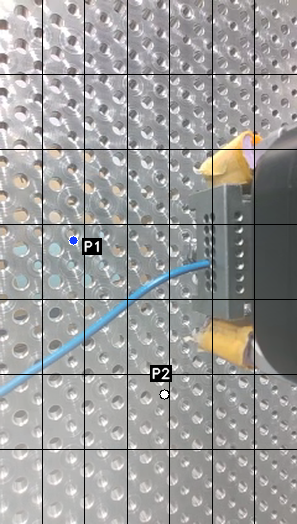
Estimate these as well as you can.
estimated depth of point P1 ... 23.6 cm
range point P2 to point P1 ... 12.5 cm
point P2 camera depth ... 26.2 cm
